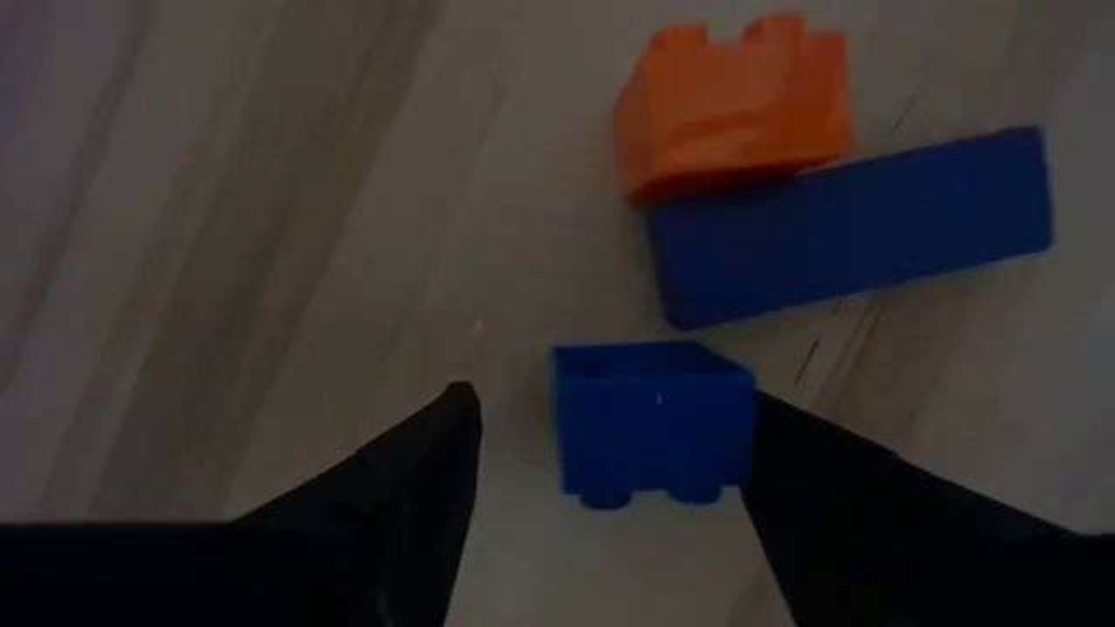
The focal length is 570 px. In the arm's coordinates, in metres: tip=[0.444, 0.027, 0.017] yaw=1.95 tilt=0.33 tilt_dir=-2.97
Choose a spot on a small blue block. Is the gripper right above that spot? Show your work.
Small blue block: pixel (654, 427)
Spot straight below the gripper: (613, 416)
Gap right in the image ≈ 0.003 m
Gap up in the image ≈ 0.003 m
Image right, in the arm's axes = (cos(yaw), sin(yaw)) = (cos(1.95), sin(1.95)) = (-0.370, 0.929)
Image up, in the arm's axes = (-sin(yaw), cos(yaw)) = (-0.929, -0.370)
Move = gap right * image right + gap up * image up = 0.003 * (-0.370, 0.929) + 0.003 * (-0.929, -0.370) = (-0.004, 0.002) m
Target = tip + move = (0.444, 0.027) + (-0.004, 0.002) = (0.440, 0.029) m
Length of the move = sqrt((-0.004)^2 + 0.002^2) = 0.004 m
Lined up (within 0.02 m)? 0.004 < 0.02, so yes
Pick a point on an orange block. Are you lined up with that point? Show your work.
Orange block: pixel (732, 105)
Spot straight below the gripper: (613, 416)
Gap right in the image ≈ 0.016 m
Gap up in the image ≈ 0.053 m
Image right, in the arm's axes = (cos(yaw), sin(yaw)) = (cos(1.95), sin(1.95)) = (-0.370, 0.929)
Image up, in the arm's axes = (-sin(yaw), cos(yaw)) = (-0.929, -0.370)
Move = gap right * image right + gap up * image up = 0.016 * (-0.370, 0.929) + 0.053 * (-0.929, -0.370) = (-0.055, -0.005) m
Target = tip + move = (0.444, 0.027) + (-0.055, -0.005) = (0.389, 0.022) m
Length of the move = sqrt((-0.055)^2 + (-0.005)^2) = 0.055 m
Lined up (within 0.02 m)? 0.055 >= 0.02, so no
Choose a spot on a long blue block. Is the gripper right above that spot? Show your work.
Long blue block: pixel (854, 229)
Spot straight below the gripper: (613, 416)
Gap right in the image ≈ 0.047 m
Gap up in the image ≈ 0.036 m
Image right, in the arm's axes = (cos(yaw), sin(yaw)) = (cos(1.95), sin(1.95)) = (-0.370, 0.929)
Image up, in the arm's axes = (-sin(yaw), cos(yaw)) = (-0.929, -0.370)
Move = gap right * image right + gap up * image up = 0.047 * (-0.370, 0.929) + 0.036 * (-0.929, -0.370) = (-0.051, 0.030) m
Target = tip + move = (0.444, 0.027) + (-0.051, 0.030) = (0.393, 0.057) m
Length of the move = sqrt((-0.051)^2 + 0.030^2) = 0.059 m
Lined up (within 0.02 m)? 0.059 >= 0.02, so no
